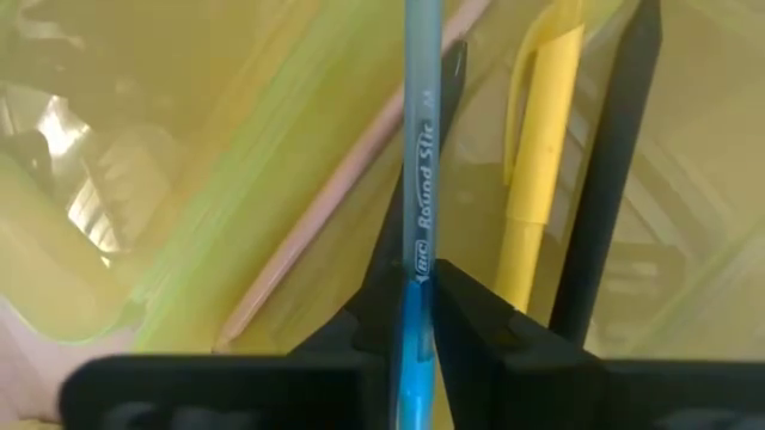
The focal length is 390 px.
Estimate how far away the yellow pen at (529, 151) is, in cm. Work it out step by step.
Physical size ≈ 1.6 cm
Edge pixels: (505, 147), (560, 157)
Size in pixels = sqrt((560 - 505)^2 + (157 - 147)^2) = 56 px
Distance from the camera = focal length * physical size / size in pixels = 390 * 1.6 / 56 = 11.1 cm
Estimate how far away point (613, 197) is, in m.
0.10
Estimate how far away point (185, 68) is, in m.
0.13
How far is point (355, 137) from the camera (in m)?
0.12
